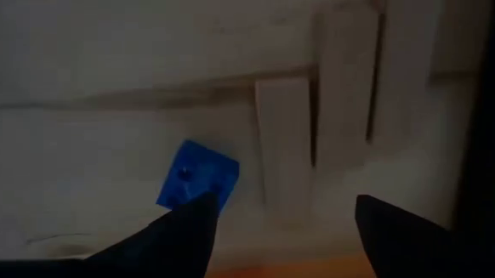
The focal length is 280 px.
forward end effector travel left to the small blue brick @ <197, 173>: 2.7 centimetres.
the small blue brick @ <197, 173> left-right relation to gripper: Left.
